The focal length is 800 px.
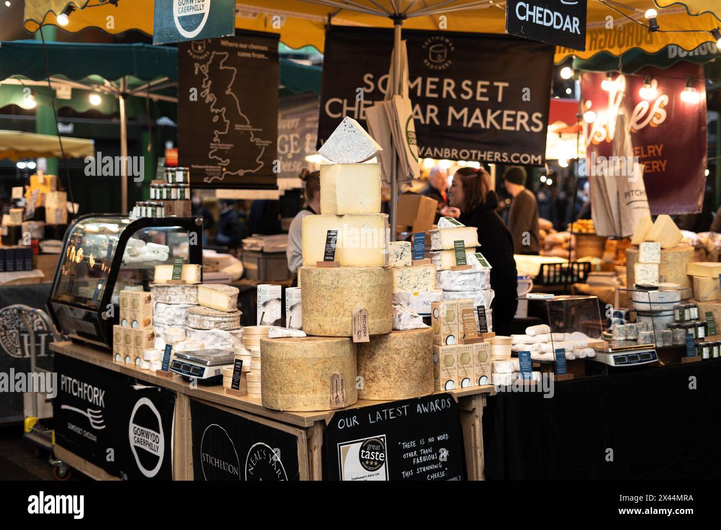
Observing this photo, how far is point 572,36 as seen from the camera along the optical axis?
4492 mm

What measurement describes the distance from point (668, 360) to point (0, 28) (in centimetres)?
512

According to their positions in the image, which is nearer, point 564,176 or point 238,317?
point 238,317

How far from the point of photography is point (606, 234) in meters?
7.56

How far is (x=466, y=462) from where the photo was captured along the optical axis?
4.33 m

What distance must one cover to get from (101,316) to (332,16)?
3449 millimetres

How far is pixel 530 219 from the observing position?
8602 millimetres

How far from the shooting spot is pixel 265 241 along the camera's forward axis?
828cm

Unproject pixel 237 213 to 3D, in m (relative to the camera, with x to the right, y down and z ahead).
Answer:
(-2.27, -0.95, 14.83)

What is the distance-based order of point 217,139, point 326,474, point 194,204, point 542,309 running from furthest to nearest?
point 194,204 → point 542,309 → point 217,139 → point 326,474

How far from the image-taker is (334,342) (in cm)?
373

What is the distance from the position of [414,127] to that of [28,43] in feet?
12.5

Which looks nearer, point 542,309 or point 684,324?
point 684,324

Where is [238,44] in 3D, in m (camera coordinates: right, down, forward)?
(-0.99, -1.78, 6.48)

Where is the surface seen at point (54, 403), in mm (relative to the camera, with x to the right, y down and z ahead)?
(-2264, 1024, 5945)

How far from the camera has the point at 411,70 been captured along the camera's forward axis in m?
6.80

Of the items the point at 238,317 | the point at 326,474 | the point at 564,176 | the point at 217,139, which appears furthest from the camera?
the point at 564,176

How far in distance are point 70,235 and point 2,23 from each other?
1584 mm

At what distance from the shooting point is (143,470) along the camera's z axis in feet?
16.0

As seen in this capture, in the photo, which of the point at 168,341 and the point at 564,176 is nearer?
the point at 168,341

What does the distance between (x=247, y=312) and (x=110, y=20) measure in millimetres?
3025

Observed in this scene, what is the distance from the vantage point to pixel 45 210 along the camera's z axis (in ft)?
28.4

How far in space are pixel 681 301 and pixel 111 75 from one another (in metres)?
5.53
